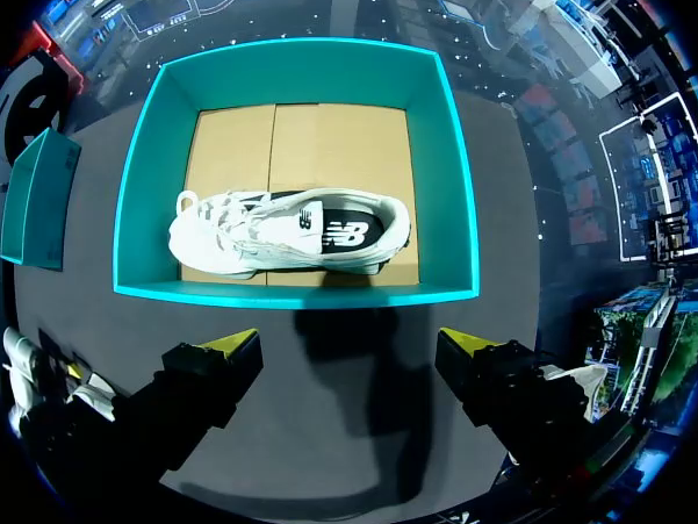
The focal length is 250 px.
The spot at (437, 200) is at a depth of twenty-eight centimetres.
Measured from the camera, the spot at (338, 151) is thirty-three centimetres away.
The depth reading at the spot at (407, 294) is twenty-one centimetres.
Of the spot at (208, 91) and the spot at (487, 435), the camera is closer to the spot at (208, 91).
